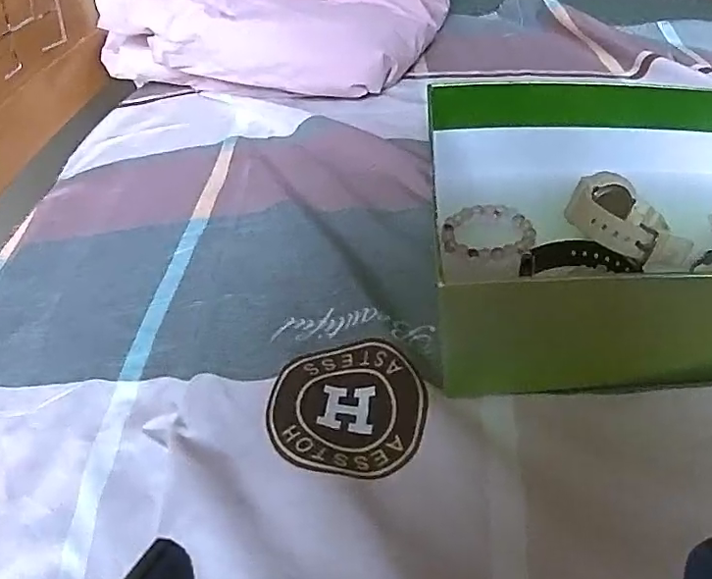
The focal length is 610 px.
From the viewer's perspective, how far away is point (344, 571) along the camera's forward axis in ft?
0.726

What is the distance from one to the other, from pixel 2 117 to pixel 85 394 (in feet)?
1.119

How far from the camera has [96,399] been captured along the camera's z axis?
1.031ft

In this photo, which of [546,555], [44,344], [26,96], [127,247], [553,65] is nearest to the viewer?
[546,555]

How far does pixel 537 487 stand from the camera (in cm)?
23.7

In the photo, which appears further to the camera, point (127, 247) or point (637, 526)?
point (127, 247)

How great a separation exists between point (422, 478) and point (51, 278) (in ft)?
1.067

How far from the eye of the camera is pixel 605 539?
0.213 metres

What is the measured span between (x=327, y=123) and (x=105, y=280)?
0.232m

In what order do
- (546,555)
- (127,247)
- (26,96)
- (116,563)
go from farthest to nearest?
(26,96) > (127,247) > (116,563) > (546,555)

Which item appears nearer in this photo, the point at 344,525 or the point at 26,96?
the point at 344,525

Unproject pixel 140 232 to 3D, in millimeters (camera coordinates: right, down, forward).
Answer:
(-164, -47, 440)

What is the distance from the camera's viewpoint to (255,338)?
0.331 metres

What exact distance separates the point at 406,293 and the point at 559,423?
11.9 centimetres

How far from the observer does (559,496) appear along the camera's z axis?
23.2cm

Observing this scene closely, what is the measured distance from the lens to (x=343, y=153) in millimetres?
477

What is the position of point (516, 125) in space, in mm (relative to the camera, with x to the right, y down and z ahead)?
(107, -115, 396)

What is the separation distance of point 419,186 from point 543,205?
90 millimetres

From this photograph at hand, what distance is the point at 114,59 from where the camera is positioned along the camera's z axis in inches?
23.81

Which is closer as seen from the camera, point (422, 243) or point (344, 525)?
point (344, 525)

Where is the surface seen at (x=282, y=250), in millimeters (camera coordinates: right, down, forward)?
(-47, -25, 388)

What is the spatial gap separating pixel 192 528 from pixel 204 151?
366 mm

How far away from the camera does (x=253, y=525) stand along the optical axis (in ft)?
0.796
